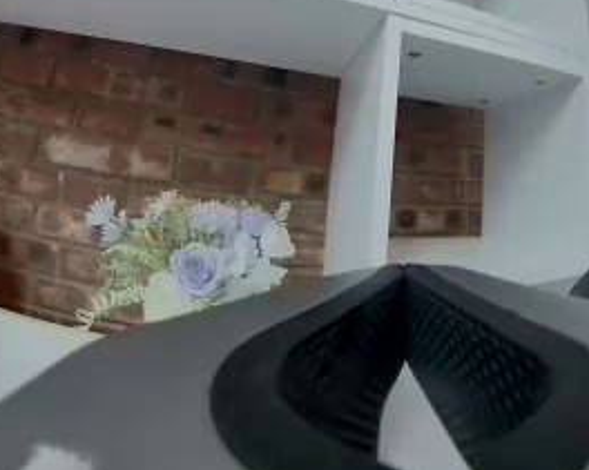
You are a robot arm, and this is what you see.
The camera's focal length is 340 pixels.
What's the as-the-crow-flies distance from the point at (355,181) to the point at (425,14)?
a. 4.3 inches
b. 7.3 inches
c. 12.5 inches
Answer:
b.
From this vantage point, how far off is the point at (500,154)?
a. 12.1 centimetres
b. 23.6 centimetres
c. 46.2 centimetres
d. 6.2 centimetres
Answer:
c.
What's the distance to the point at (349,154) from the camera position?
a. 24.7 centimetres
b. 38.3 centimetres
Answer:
b.
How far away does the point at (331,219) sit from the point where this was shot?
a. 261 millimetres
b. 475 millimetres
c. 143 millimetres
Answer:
b.
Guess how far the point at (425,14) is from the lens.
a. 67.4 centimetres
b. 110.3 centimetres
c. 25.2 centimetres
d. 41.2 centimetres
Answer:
c.
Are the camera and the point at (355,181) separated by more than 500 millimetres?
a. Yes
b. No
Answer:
b.
